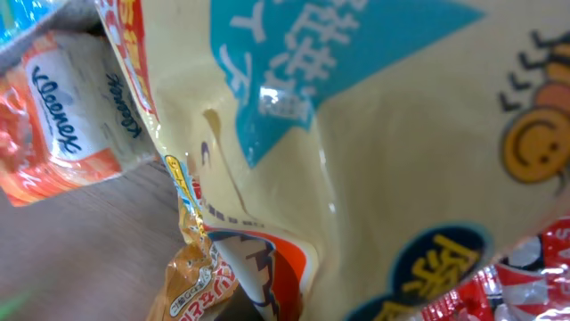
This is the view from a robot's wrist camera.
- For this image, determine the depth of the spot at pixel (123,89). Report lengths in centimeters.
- 10.9 cm
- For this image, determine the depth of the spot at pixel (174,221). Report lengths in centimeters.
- 14.4 cm
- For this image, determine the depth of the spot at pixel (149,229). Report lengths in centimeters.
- 15.2 cm
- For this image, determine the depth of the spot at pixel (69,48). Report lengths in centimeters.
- 9.9 cm
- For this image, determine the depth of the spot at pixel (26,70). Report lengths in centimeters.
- 9.9 cm
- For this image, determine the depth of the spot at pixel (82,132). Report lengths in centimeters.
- 10.1 cm
